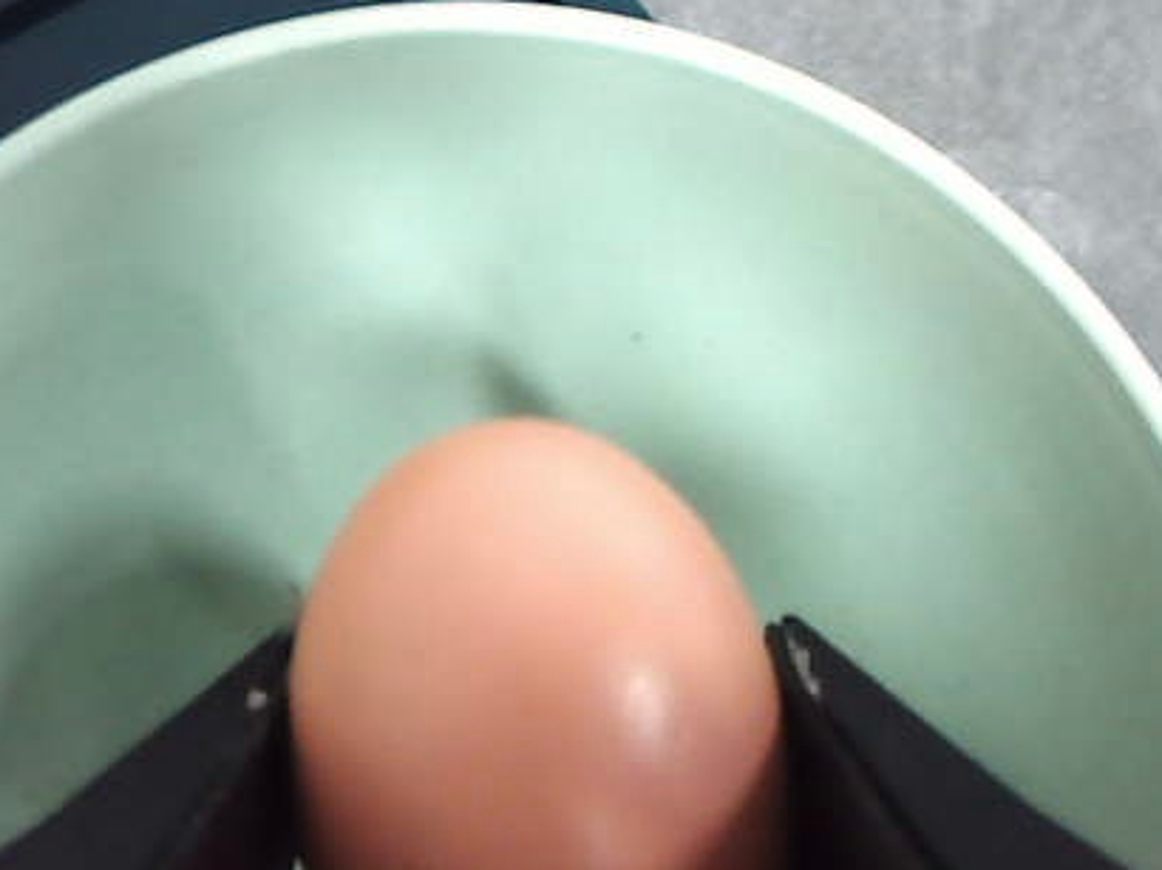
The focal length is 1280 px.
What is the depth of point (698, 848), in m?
0.094
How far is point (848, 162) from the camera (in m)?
0.126
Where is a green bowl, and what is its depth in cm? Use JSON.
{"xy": [52, 454], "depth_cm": 13.5}
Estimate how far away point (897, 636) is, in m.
0.142
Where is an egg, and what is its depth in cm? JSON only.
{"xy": [537, 707], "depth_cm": 9.7}
